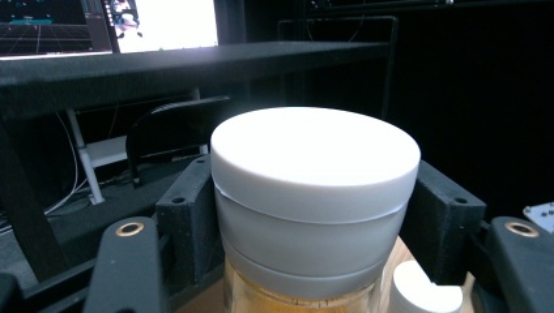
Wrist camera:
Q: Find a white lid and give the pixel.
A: (315,171)
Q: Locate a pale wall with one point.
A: I can't see the pale wall here.
